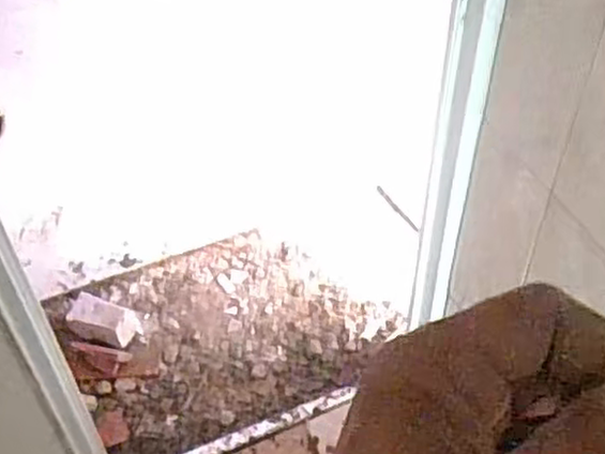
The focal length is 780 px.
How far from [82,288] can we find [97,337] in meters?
0.128

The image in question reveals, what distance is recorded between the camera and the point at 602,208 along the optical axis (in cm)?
87.3

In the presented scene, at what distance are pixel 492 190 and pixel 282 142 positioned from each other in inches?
38.47

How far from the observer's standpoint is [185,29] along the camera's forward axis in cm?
227.3

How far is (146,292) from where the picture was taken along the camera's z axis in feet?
5.685

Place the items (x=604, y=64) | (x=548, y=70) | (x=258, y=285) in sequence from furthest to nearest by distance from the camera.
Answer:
(x=258, y=285)
(x=548, y=70)
(x=604, y=64)

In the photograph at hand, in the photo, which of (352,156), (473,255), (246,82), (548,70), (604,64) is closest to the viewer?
(604,64)

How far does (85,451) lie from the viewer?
4.037 ft

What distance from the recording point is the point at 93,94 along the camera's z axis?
209.4 centimetres

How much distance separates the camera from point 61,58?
2189 mm

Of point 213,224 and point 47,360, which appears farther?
point 213,224

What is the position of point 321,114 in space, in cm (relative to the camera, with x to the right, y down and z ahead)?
(5.1, -30.0, 207.9)

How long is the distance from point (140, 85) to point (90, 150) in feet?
0.928

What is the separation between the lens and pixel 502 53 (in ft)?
3.152

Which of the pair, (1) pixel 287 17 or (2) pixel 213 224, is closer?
(2) pixel 213 224

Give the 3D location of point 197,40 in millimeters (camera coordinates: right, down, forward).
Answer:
(-300, -535, 2258)

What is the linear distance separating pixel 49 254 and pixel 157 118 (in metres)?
0.496

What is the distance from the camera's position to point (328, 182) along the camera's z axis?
1.923m

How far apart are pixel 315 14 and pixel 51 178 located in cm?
89.1

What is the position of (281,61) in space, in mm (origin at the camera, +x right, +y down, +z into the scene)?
(-60, -468, 2221)

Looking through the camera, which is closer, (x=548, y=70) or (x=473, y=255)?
(x=548, y=70)

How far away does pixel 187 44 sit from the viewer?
2250 millimetres

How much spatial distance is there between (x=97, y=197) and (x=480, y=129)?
1052 millimetres
